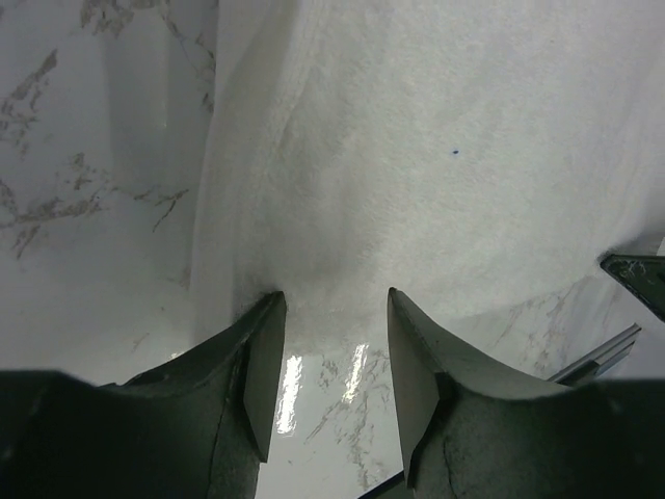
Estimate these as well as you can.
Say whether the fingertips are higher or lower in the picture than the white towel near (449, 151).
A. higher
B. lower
B.
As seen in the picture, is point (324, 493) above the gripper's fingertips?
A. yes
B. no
B.
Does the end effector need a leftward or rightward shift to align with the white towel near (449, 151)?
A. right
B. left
A.
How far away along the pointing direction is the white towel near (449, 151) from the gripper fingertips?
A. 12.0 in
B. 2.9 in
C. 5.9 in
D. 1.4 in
B.
